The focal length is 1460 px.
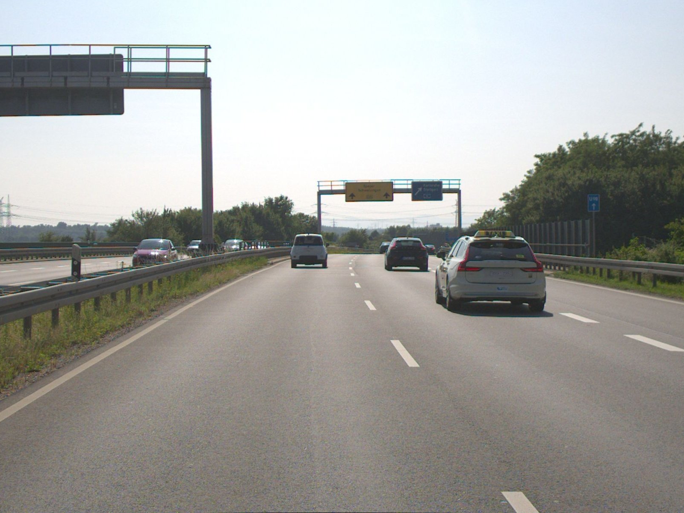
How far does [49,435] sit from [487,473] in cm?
350

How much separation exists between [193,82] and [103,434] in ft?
133

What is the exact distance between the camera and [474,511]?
26.9 feet

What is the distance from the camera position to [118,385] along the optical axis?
14.5 meters

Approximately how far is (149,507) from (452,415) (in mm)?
4851

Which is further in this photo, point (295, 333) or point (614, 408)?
point (295, 333)

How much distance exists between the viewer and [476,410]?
42.3 feet

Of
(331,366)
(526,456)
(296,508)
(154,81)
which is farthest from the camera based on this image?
(154,81)

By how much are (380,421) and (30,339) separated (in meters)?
7.24

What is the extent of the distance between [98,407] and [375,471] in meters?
4.07

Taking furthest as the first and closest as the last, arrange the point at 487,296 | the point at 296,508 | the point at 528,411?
the point at 487,296 → the point at 528,411 → the point at 296,508

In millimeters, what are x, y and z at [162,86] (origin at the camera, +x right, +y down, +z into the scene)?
(-6226, -5851, 50747)

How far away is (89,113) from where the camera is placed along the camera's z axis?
51559 millimetres

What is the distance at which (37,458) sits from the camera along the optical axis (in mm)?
9937

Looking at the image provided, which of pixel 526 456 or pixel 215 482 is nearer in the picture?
pixel 215 482

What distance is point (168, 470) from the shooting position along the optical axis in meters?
9.44

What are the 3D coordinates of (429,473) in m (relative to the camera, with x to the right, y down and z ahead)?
(0.56, 1.38, 9.41)

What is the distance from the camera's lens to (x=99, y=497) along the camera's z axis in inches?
331

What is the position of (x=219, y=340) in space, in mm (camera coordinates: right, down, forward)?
(-1724, 1178, 20708)

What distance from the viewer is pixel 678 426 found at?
39.1 feet

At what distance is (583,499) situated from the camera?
857cm

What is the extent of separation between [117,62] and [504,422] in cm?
4144
